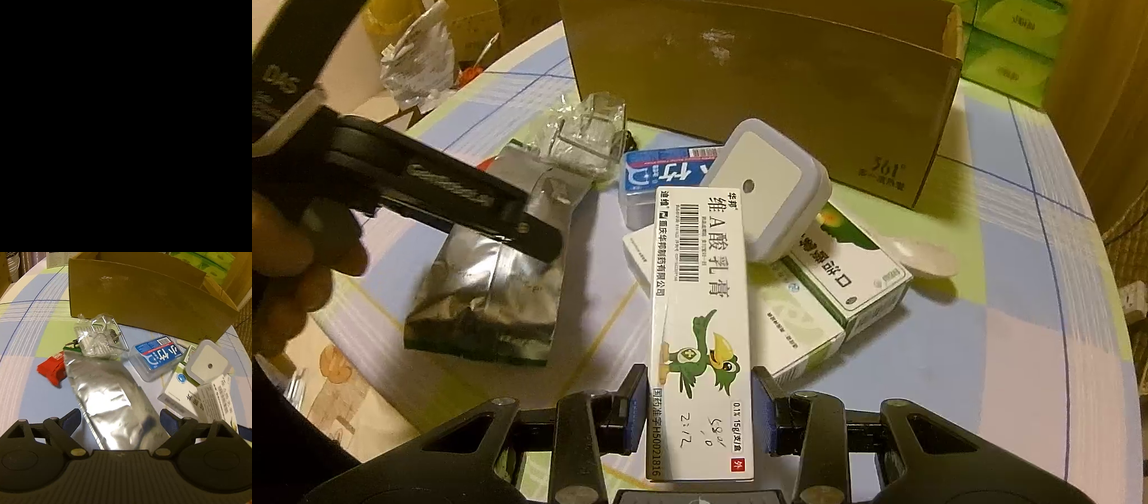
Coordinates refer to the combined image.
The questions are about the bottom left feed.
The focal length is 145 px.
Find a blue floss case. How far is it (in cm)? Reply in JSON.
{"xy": [157, 356], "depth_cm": 22.5}
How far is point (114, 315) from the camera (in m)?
0.27
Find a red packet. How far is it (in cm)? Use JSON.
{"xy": [52, 370], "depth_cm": 18.5}
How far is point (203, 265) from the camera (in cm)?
38.3
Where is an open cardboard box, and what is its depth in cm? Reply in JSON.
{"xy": [141, 296], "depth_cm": 22.7}
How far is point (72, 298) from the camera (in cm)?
22.8
